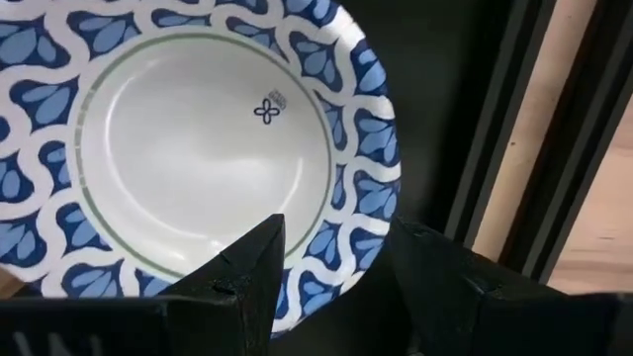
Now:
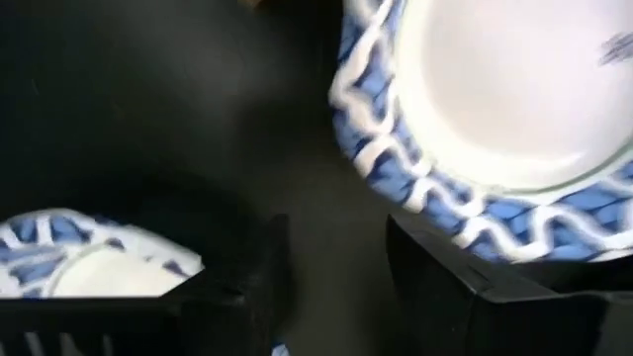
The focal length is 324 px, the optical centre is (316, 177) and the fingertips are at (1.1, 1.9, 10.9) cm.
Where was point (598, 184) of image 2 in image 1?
[323, 223]
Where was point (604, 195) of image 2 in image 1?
[328, 231]
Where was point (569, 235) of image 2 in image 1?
[313, 286]
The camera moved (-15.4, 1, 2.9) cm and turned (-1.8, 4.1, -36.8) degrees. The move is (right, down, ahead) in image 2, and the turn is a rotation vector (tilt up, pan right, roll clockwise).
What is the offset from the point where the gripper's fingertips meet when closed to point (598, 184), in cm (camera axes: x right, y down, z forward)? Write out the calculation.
Match in image 1: (323, 223)
Lens distortion: small
Without the rotation = (323, 223) rotated by (1.8, -4.1, 36.8) degrees = (276, 201)
Disparity in x = 276 - 598 = -322 px
Pixels from centre = 276 - 316 = -40 px
Depth = (focal length × move right - pixels from centre × move ahead) / disparity = (324 × (-15.4) - (-40) × 2.9) / (-322) = (-4989.6 - (-116)) / (-322) = -4873.6 / (-322) = 15.1 cm
Right of the camera ≈ 13.4 cm
Down from the camera ≈ 0.3 cm
From the fingertips = (right, down, depth) - fingertips = (13.4, 0.3, 15.1) - (1.1, 1.9, 10.9) = (12.3, -1.6, 4.2) cm
Between the fingers? no
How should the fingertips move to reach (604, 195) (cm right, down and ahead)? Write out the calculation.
Match in image 1: (328, 231)
Lens distortion: small
Without the rotation = (328, 231) rotated by (1.8, -4.1, 36.8) degrees = (275, 211)
Disparity in x = 275 - 604 = -329 px
Pixels from centre = 275 - 316 = -41 px
Depth = (focal length × move right - pixels from centre × move ahead) / disparity = (324 × (-15.4) - (-41) × 2.9) / (-329) = (-4989.6 - (-118.9)) / (-329) = -4870.7 / (-329) = 14.8 cm
Right of the camera ≈ 13.4 cm
Down from the camera ≈ 0.8 cm
From the fingertips = (right, down, depth) - fingertips = (13.4, 0.8, 14.8) - (1.1, 1.9, 10.9) = (12.3, -1.1, 3.9) cm
Between the fingers? no
